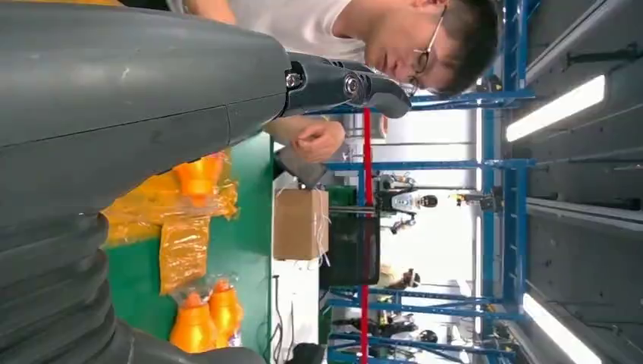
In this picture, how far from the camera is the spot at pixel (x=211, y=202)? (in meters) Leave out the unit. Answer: 0.618
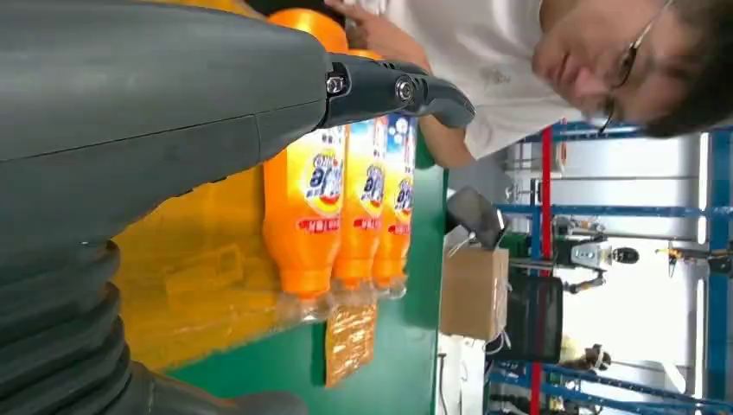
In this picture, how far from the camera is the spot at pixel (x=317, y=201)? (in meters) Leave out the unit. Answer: 0.339
